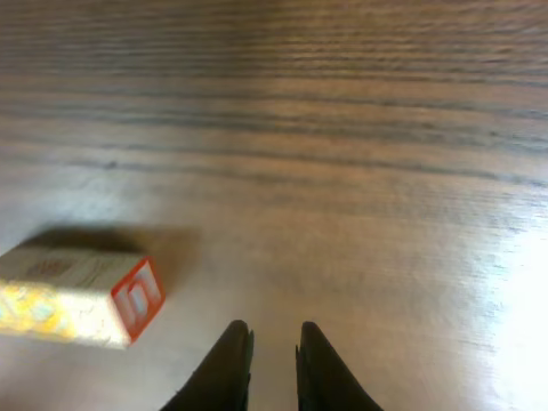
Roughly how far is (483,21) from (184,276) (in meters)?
0.148

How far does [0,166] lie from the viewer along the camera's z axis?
0.173 meters

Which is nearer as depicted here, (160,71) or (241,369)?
(241,369)

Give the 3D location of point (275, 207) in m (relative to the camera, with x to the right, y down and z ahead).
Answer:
(0.001, 0.001, 0.142)

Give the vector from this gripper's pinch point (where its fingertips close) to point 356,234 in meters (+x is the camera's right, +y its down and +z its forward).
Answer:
(0.031, -0.024, 0.042)

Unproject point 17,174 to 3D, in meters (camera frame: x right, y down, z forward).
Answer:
(-0.121, -0.015, 0.172)

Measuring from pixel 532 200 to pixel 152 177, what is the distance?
13.5 centimetres

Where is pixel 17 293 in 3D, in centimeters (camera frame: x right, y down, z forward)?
(-11.5, 4.0, 16.4)

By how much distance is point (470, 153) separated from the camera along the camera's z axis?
0.113m

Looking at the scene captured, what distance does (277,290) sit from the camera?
0.529 feet

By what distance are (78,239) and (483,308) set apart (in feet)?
0.594

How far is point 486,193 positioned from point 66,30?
155 millimetres

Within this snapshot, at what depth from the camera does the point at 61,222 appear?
7.04 inches

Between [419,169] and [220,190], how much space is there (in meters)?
0.072

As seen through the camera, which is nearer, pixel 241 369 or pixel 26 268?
pixel 241 369

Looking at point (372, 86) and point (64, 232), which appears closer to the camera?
point (372, 86)

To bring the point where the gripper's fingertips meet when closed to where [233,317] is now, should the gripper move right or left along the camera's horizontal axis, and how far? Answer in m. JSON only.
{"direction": "left", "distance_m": 0.019}

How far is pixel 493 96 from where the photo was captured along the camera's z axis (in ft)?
0.344

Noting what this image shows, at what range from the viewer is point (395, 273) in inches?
5.54

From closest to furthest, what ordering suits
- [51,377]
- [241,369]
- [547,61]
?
1. [241,369]
2. [547,61]
3. [51,377]

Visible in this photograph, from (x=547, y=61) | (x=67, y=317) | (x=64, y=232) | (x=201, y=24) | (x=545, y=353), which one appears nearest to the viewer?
(x=547, y=61)

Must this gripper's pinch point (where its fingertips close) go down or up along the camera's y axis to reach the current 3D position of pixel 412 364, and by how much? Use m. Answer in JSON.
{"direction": "down", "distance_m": 0.034}

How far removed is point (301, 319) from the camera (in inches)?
6.50

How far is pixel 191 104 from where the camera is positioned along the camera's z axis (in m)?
0.131

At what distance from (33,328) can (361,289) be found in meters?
0.153

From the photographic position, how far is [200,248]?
6.37 inches

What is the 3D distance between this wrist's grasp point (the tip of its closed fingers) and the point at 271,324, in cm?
8.0
